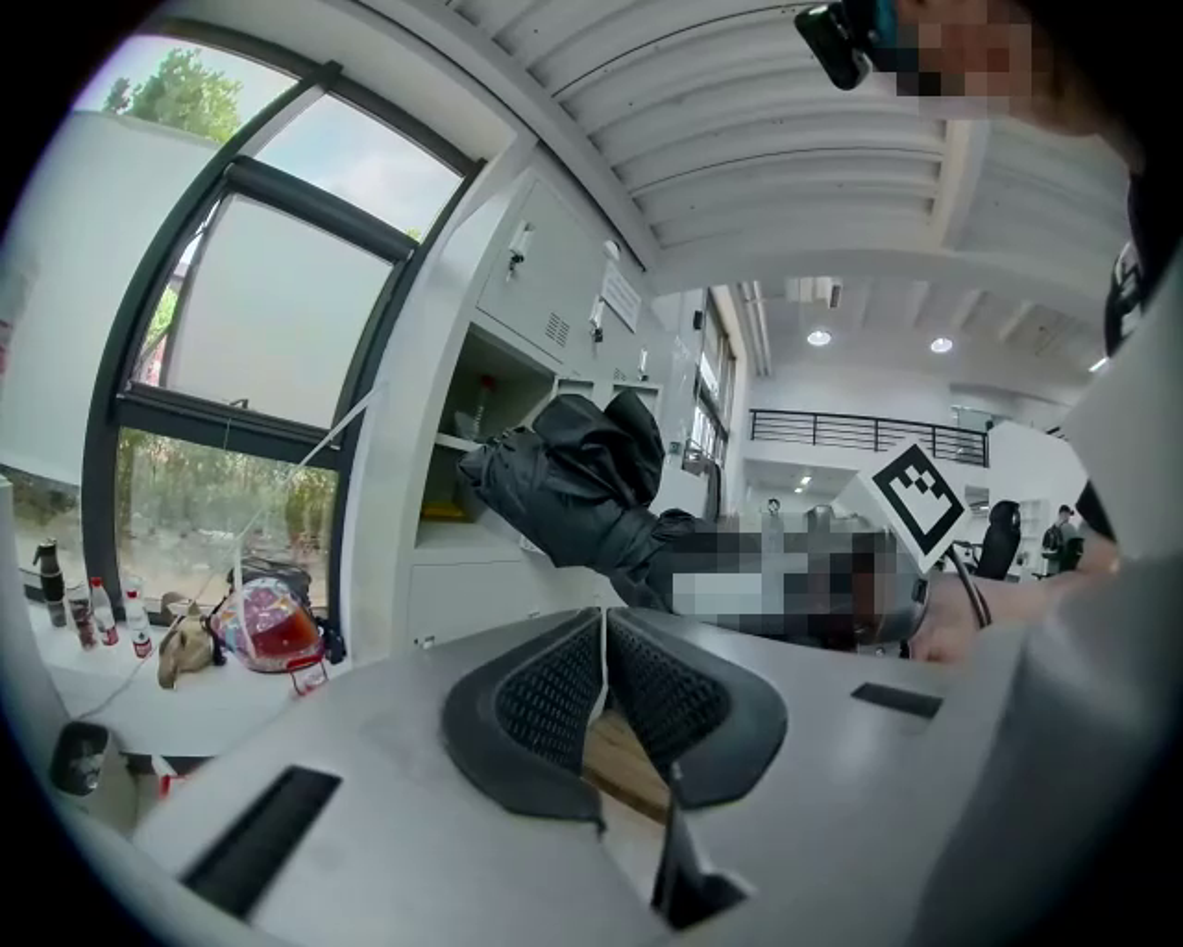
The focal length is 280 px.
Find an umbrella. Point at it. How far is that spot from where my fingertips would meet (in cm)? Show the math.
Where the fingertips would meet: at (614, 600), depth ≈ 11.0 cm
Umbrella: at (583, 479), depth ≈ 17.6 cm
Forward = object depth − fingertip depth = 17.6 − 11.0 = 6.6 cm
Right of the fingertips ≈ -1.6 cm
Down from the fingertips ≈ -4.9 cm
Straight-line distance = √(forward² + right² + down²) = √(6.6² + (-1.6)² + (-4.9)²) = 8.4 cm
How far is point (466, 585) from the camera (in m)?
0.503
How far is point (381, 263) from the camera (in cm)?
78.3
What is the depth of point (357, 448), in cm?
79.3
